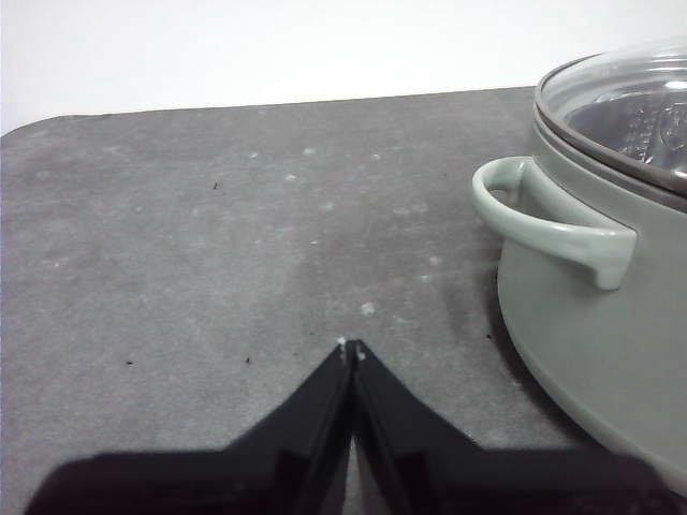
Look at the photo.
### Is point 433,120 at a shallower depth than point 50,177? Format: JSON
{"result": false}

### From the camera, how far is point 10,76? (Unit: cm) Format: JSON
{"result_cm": 70}

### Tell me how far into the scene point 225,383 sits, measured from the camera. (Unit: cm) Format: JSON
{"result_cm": 28}

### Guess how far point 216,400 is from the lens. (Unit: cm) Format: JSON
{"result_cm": 27}

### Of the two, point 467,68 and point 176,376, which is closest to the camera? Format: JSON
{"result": "point 176,376"}

